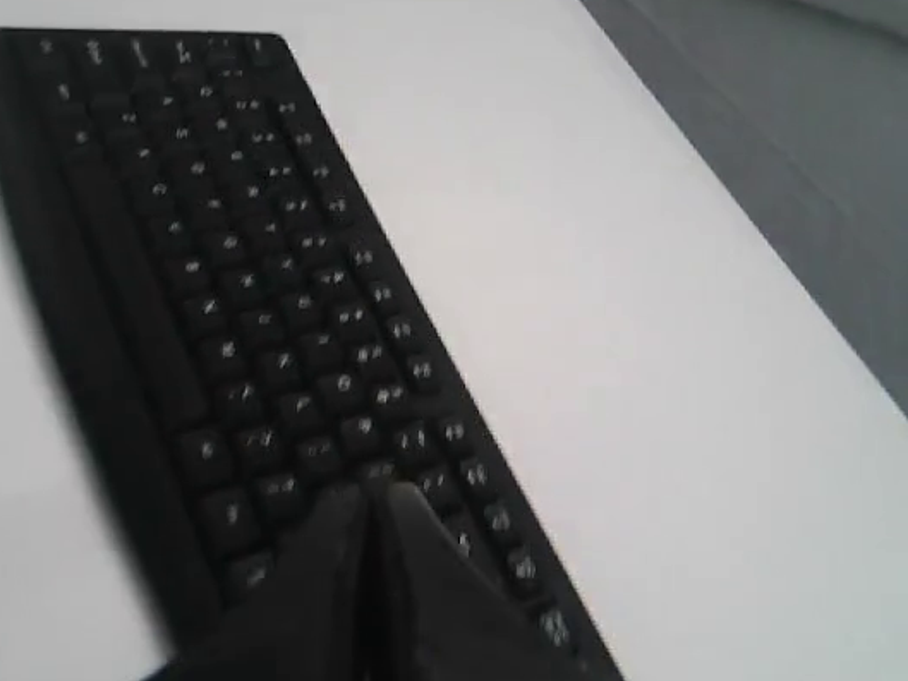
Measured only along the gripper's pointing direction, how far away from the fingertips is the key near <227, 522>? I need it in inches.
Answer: approx. 5.3 inches
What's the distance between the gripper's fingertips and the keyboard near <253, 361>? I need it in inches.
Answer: approx. 7.5 inches
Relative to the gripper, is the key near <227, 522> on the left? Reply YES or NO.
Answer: YES
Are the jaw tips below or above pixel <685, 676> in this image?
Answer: above
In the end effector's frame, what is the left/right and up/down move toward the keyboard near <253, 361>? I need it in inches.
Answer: 1.5 inches to the left; 1.4 inches down
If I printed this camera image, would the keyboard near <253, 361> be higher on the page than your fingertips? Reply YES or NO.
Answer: YES
